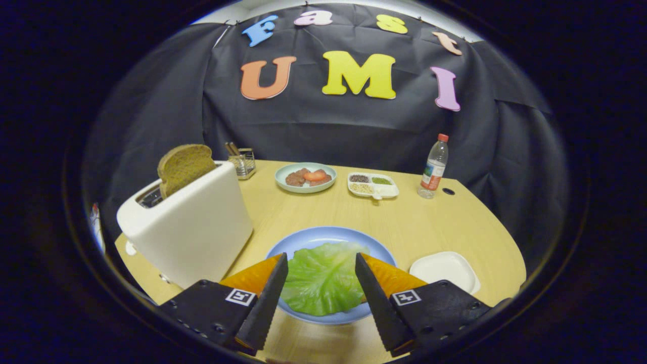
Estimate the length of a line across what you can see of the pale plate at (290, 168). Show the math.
Actual size: about 20.1 cm
Edges: (275, 177), (335, 177)
Size in pixels = 335 - 275 = 60 px
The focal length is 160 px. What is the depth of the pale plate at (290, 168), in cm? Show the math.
Distance from the camera = focal length * actual size / size in pixels = 160 * 20.1 / 60 = 53.6 cm
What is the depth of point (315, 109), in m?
0.685
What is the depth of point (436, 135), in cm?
66.1
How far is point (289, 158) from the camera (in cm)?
79.1
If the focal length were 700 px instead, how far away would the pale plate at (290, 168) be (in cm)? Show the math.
Distance from the camera = focal length * actual size / size in pixels = 700 * 20.1 / 60 = 234.5 cm
